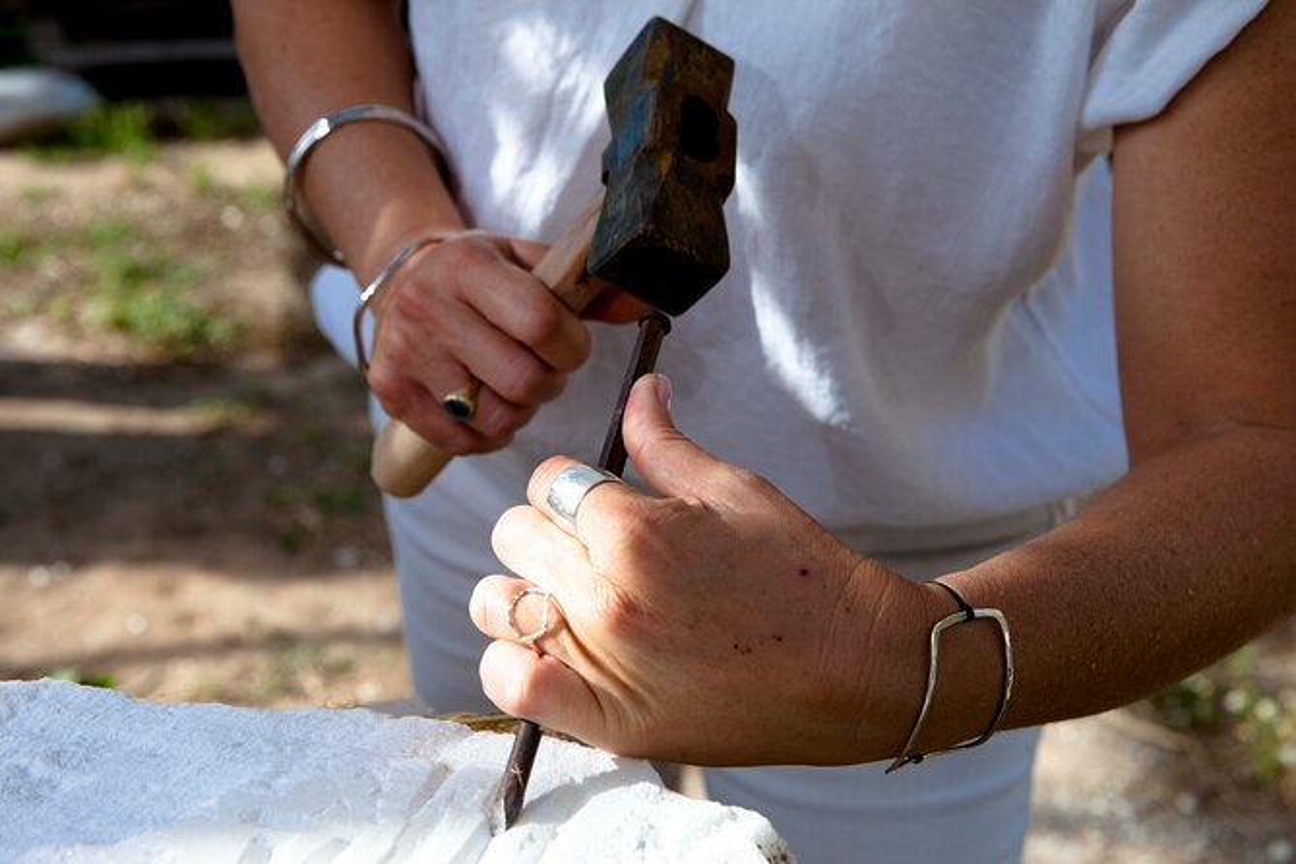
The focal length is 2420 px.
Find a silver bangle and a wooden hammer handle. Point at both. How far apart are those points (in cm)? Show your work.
Silver bangle: pixel (932, 667), depth ~ 79.8 cm
Wooden hammer handle: pixel (425, 456), depth ~ 102.9 cm
Offset across the image ~ 20.0 cm
Depth offset = 102.9 - 79.8 = 23.1 cm
Total distance = sqrt(offset across the image**2 + depth offset**2) = sqrt(20.0**2 + 23.1**2) = 30.6 cm
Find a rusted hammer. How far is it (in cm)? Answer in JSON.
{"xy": [632, 208], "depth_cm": 88.8}
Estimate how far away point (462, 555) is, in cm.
111.7
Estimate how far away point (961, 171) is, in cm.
95.2
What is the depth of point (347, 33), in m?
1.073
